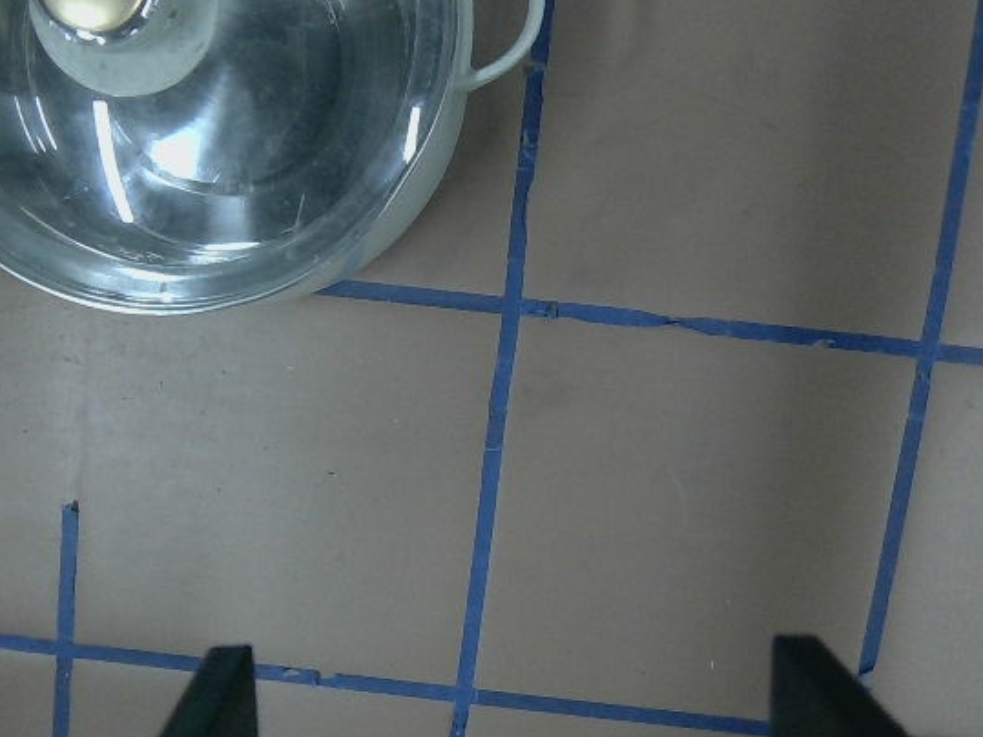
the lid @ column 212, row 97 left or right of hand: left
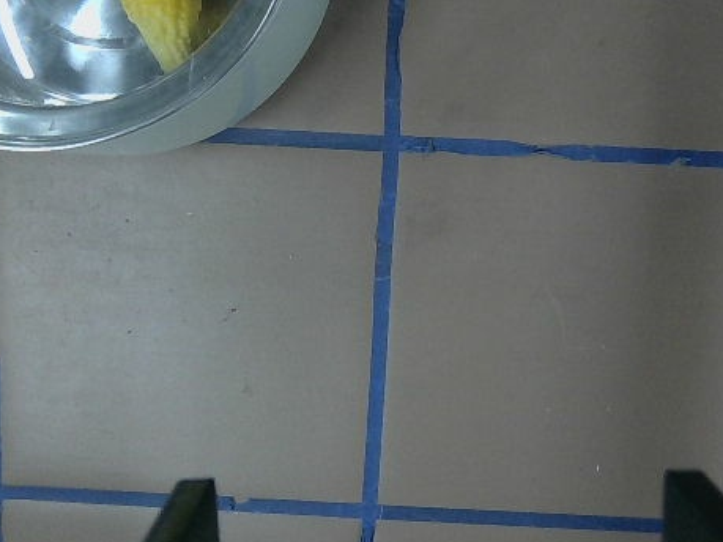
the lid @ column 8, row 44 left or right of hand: left
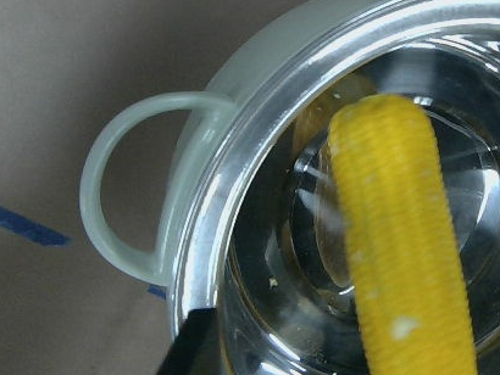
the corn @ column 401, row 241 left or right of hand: right
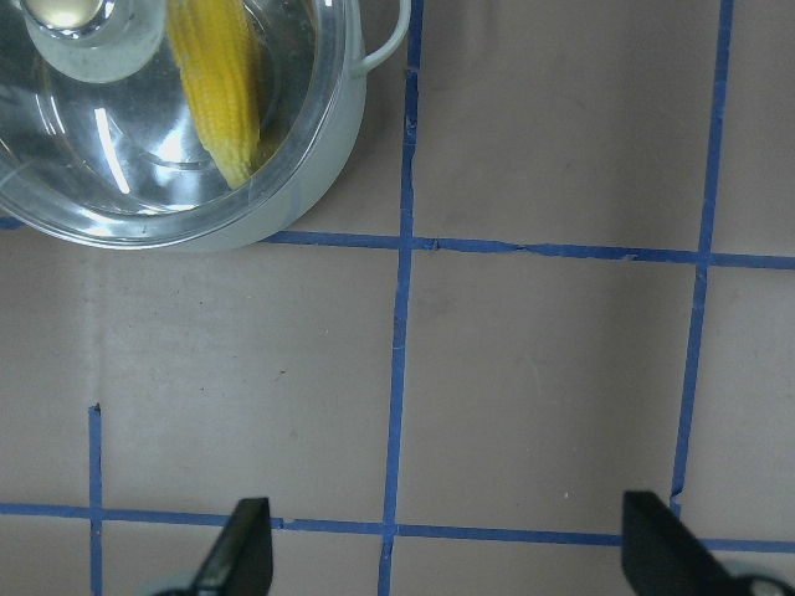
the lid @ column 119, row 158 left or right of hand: left
